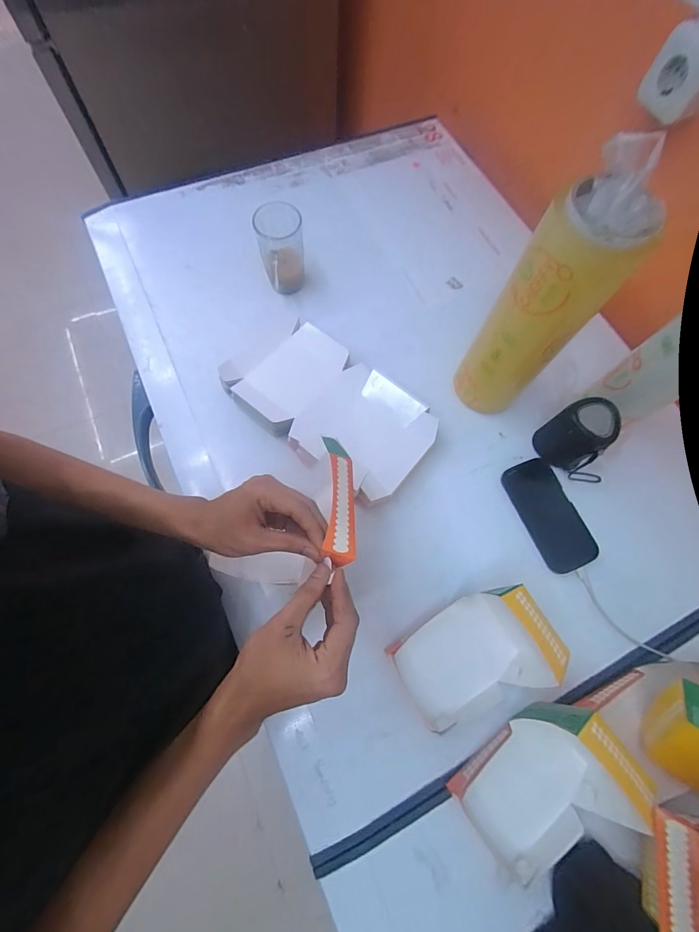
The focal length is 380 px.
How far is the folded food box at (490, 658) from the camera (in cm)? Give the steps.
Opposite edges: (406, 691), (551, 624)
Physical span ≈ 19.3 cm
Apparent span = sqrt((551 - 406)^2 + (691 - 624)^2) = 160 px
Distance = focal length * physical span / apparent span = 380 * 19.3 / 160 = 45.8 cm
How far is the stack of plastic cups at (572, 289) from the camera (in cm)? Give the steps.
Opposite edges: (662, 150), (454, 382)
Physical span ≈ 39.5 cm
Apparent span = sqrt((662 - 454)^2 + (382 - 150)^2) = 312 px
Distance = focal length * physical span / apparent span = 380 * 39.5 / 312 = 48.1 cm
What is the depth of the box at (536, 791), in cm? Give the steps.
Opposite edges: (519, 718), (637, 876)
Physical span ≈ 21.6 cm
Apparent span = sqrt((637 - 519)^2 + (876 - 718)^2) = 197 px
Distance = focal length * physical span / apparent span = 380 * 21.6 / 197 = 41.7 cm
